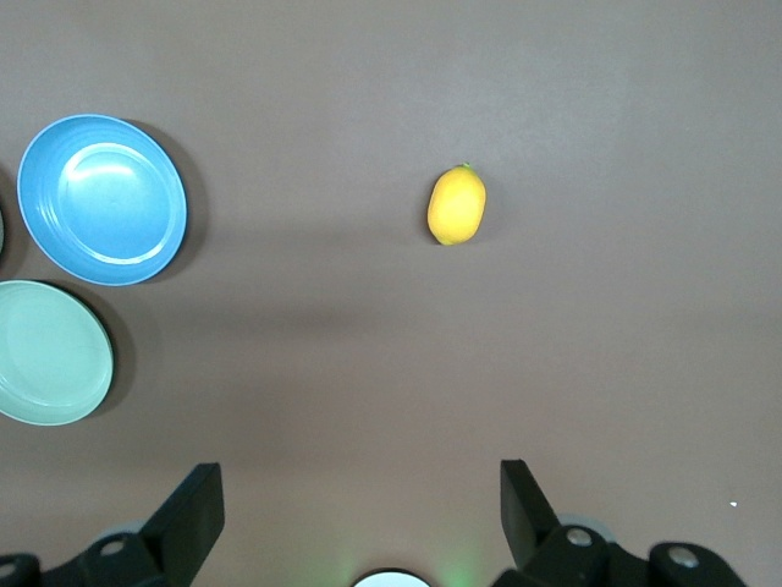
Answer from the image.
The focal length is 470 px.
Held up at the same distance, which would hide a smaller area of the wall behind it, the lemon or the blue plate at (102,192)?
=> the lemon
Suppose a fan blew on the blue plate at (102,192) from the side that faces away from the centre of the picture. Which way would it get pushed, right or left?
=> right
